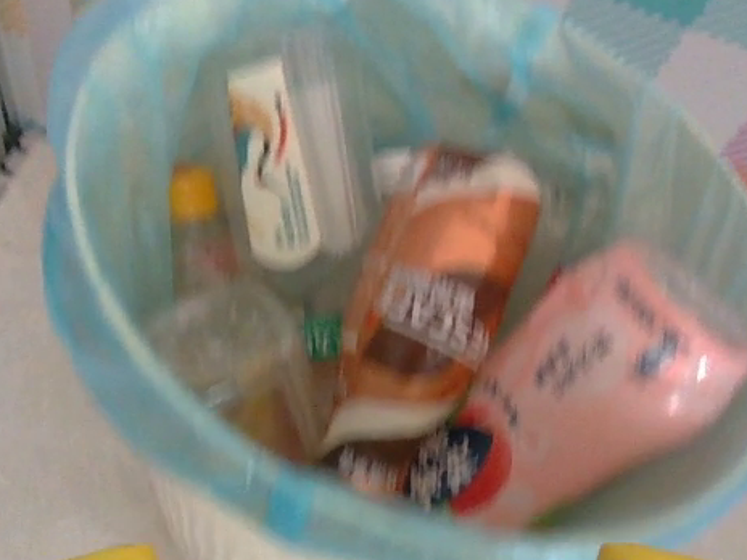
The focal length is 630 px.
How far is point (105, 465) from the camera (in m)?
0.429
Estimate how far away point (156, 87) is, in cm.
22.8
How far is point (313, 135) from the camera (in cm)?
29.6
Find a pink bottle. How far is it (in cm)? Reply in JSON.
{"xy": [630, 359], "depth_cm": 19.4}
